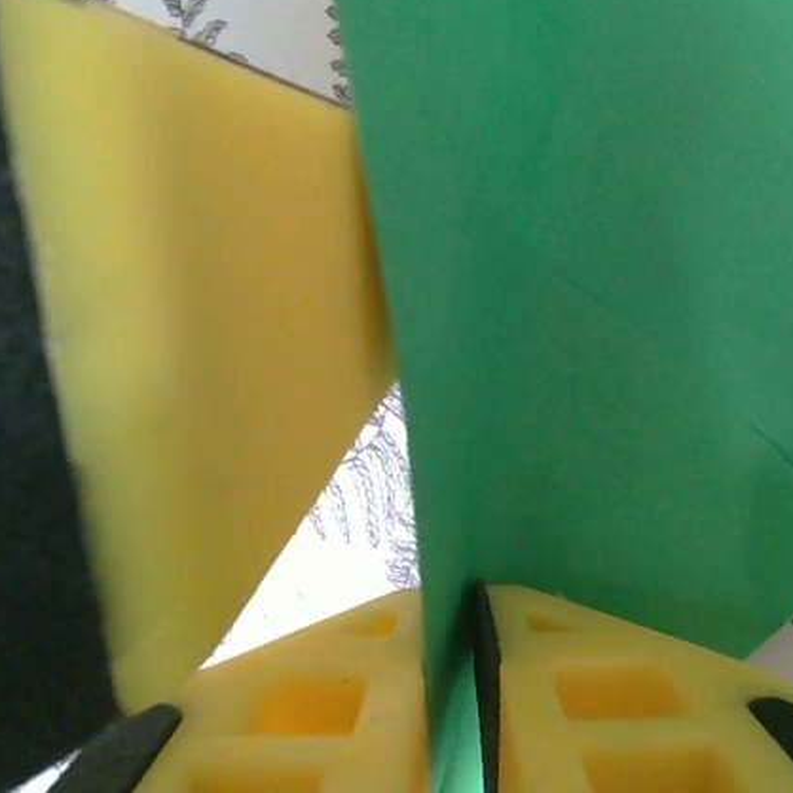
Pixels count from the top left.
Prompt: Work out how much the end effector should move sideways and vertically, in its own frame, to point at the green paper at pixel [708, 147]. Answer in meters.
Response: right by 0.026 meters; up by 0.057 meters

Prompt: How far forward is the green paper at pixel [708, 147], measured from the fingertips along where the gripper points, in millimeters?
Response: 9 millimeters

